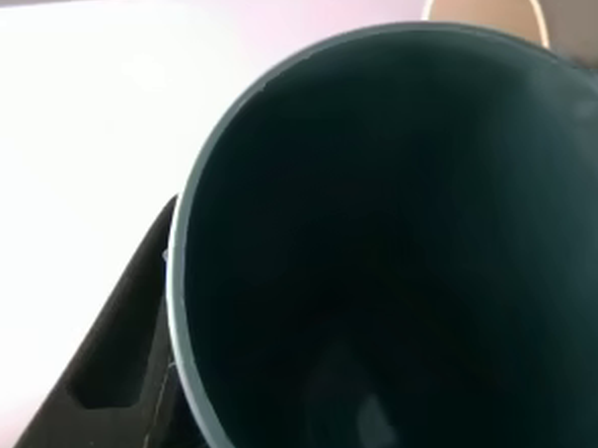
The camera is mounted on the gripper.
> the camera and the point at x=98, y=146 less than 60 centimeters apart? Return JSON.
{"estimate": true}
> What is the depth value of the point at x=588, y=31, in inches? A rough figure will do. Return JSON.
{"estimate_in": 8}
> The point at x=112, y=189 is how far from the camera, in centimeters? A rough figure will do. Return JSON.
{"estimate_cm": 41}
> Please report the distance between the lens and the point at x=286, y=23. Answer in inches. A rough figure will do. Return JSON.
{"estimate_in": 15}
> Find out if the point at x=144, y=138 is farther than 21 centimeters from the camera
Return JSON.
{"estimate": true}
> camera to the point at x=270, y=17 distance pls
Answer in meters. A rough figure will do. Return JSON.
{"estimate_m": 0.36}
